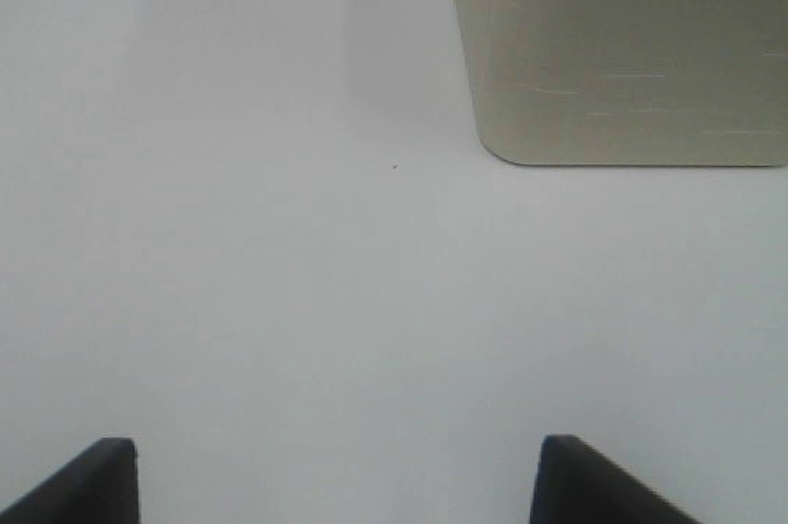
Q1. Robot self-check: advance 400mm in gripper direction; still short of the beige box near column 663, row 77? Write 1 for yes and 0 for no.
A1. 0

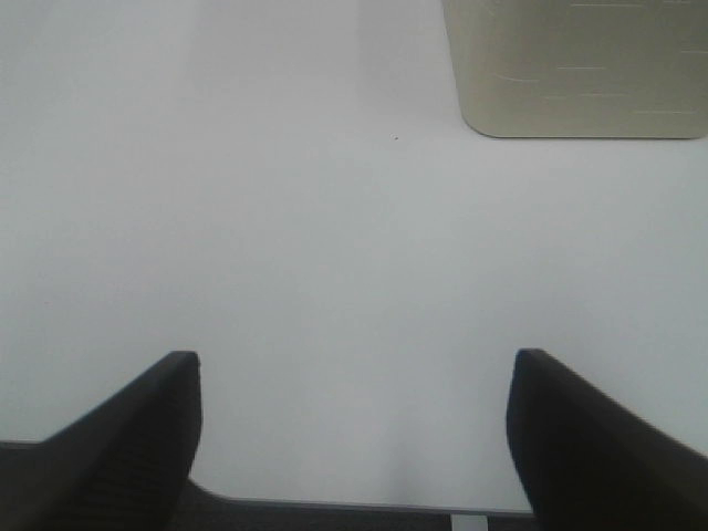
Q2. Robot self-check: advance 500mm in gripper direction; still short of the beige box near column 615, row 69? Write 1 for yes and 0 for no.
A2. 0

